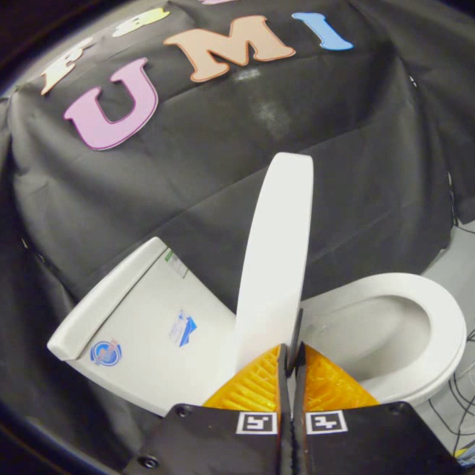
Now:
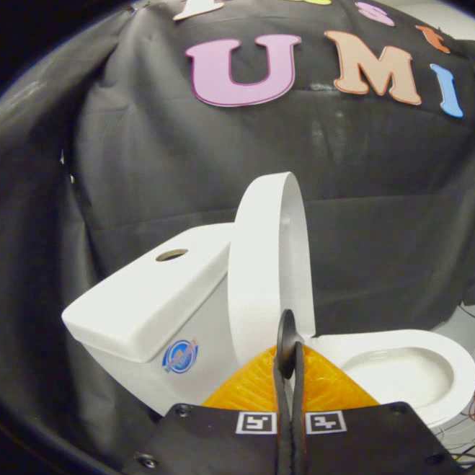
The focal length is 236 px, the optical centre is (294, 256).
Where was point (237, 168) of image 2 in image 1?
[150, 190]
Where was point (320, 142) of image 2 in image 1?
[208, 133]
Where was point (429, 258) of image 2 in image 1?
[392, 194]
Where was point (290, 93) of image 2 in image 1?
[160, 106]
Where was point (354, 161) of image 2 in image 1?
[250, 134]
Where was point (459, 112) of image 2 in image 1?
[347, 44]
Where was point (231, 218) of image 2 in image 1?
[168, 232]
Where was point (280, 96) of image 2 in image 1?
[154, 114]
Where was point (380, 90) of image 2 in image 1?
[242, 61]
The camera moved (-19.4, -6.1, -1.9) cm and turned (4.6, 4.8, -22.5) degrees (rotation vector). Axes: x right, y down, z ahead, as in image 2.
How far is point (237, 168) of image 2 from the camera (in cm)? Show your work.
Match in image 1: (150, 190)
Lens distortion: too large to triangulate
Estimated depth ≈ 55.3 cm
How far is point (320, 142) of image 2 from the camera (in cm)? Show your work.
Match in image 1: (208, 133)
Lens distortion: too large to triangulate
Estimated depth ≈ 57.4 cm
